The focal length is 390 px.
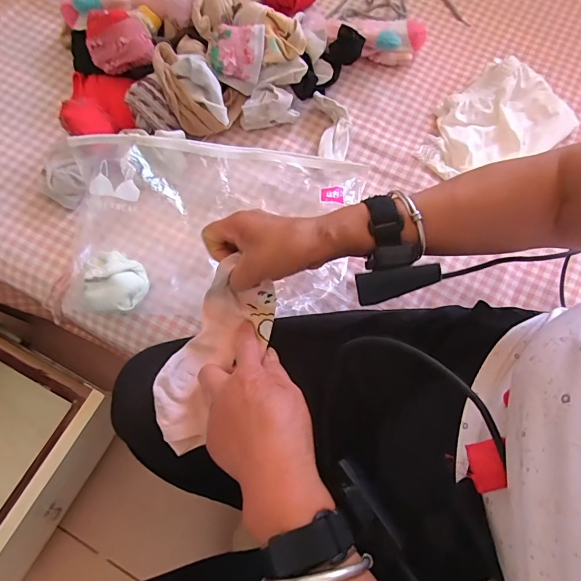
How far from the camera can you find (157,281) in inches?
19.92

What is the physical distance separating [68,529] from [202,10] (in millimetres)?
842

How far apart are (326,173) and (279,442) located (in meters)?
0.37

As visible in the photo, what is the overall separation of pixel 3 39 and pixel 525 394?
2.647 feet

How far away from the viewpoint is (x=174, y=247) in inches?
20.54

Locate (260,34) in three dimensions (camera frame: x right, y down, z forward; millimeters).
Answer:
(-39, -338, 519)

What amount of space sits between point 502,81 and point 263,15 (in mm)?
358

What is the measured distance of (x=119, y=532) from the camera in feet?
2.26

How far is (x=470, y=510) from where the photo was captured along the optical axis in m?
0.26

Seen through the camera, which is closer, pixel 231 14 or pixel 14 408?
pixel 231 14

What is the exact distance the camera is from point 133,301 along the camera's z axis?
47.2 centimetres

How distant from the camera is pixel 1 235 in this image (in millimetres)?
514

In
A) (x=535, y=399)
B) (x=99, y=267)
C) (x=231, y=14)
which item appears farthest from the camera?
(x=231, y=14)

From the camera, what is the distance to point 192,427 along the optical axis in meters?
0.35

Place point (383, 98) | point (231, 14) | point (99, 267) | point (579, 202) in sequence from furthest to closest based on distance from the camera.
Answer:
point (383, 98), point (231, 14), point (99, 267), point (579, 202)

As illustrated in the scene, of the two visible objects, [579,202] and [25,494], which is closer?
[579,202]

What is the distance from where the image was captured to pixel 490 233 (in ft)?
1.07

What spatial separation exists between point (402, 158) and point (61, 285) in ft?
1.65

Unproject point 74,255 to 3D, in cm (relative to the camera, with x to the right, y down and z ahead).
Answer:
(-27.9, -4.5, 50.9)

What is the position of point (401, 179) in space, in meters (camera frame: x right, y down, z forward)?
(0.163, -0.163, 0.578)

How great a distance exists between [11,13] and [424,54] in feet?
2.15

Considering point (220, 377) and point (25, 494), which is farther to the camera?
point (25, 494)

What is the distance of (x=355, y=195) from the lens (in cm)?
51.6
